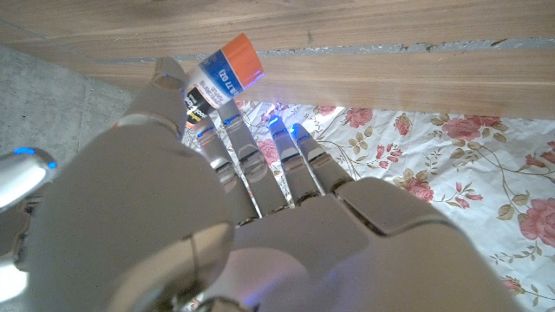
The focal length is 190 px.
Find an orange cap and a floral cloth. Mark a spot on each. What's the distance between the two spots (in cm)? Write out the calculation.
Orange cap: at (239, 52), depth: about 11.3 cm
Floral cloth: at (471, 163), depth: about 39.5 cm
Difference in the image plane: about 42.7 cm
Depth difference = 39.5 - 11.3 = 28.2 cm
Distance = sqrt(difference in the image plane^2 + depth difference^2) = sqrt(42.7^2 + 28.2^2) = 51.2 cm
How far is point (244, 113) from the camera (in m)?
0.623
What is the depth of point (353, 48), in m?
0.252
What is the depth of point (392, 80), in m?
0.319
